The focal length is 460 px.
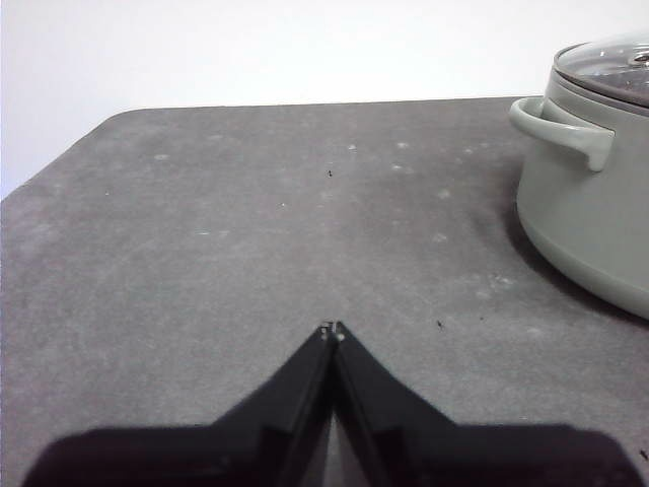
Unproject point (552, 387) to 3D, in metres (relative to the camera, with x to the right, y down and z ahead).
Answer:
(0.123, 0.080, 0.259)

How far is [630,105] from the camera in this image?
25.0cm

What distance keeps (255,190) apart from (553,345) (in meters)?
0.32

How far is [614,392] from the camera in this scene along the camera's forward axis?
0.25 meters

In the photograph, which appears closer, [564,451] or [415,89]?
[564,451]

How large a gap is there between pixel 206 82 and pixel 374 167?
369 millimetres

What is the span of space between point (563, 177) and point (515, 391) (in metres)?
0.14

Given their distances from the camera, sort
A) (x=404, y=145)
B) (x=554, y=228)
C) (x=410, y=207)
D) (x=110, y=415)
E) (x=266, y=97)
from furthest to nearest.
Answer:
(x=266, y=97) > (x=404, y=145) > (x=410, y=207) > (x=554, y=228) > (x=110, y=415)

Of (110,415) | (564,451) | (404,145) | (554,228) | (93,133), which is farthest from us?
(93,133)

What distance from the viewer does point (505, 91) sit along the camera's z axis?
769mm

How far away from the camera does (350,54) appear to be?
2.387 ft

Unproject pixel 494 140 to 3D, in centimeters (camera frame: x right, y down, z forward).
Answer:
(20.6, -13.1, 58.6)

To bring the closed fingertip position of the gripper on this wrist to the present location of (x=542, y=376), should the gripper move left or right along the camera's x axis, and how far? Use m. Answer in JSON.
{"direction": "right", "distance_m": 0.120}

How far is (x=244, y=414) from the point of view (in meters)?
0.08

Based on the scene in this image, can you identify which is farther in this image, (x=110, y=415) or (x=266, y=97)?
(x=266, y=97)

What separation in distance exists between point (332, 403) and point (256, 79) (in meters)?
0.70

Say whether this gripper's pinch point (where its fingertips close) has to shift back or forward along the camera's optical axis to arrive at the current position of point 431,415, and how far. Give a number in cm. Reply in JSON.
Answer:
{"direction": "back", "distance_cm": 5.0}

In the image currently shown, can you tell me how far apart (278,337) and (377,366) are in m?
0.21

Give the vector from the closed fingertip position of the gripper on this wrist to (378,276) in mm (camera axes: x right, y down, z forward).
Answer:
(36, -2, 219)

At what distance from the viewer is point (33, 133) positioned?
0.76 m

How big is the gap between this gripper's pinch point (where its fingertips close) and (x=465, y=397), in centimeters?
15.4

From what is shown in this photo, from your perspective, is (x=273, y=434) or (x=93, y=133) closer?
(x=273, y=434)

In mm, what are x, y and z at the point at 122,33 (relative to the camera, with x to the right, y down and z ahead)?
(-316, -317, 698)

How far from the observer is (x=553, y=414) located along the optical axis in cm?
24.4

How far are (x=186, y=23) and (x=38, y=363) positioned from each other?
577mm

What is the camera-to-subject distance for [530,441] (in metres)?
0.06

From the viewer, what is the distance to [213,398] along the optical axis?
0.851ft
